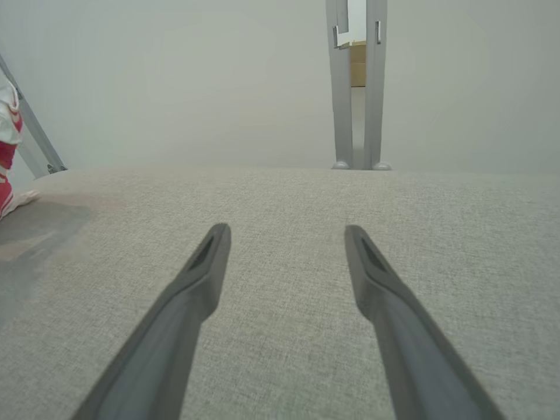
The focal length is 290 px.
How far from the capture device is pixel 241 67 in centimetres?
58.3

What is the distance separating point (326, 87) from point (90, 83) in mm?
606

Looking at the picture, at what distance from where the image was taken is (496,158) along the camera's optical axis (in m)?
0.523

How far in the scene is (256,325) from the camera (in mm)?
173

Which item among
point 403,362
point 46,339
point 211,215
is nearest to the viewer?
point 403,362

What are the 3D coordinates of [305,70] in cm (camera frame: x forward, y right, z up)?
(55.3, 4.9, 26.9)

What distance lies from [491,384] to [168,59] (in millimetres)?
723

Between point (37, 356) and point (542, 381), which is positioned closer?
point (542, 381)

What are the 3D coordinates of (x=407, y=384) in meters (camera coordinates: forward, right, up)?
(0.061, 0.027, -0.038)

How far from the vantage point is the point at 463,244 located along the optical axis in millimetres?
204

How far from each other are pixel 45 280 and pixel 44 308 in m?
0.039

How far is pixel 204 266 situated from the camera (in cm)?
8.4

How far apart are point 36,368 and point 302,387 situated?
0.169m

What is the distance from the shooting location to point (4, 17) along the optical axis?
2.225 feet

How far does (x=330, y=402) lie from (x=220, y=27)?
624mm

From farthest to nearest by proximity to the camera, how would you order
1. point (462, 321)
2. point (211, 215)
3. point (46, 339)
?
point (211, 215) > point (46, 339) > point (462, 321)

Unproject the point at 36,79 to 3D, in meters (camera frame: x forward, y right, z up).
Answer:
(0.765, -0.680, 0.366)

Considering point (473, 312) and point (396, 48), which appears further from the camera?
point (396, 48)

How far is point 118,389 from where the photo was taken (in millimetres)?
53

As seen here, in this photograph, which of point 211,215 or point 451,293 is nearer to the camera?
point 451,293

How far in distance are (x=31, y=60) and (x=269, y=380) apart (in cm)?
100.9

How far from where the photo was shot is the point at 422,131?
541 mm

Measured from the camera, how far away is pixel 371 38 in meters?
0.482
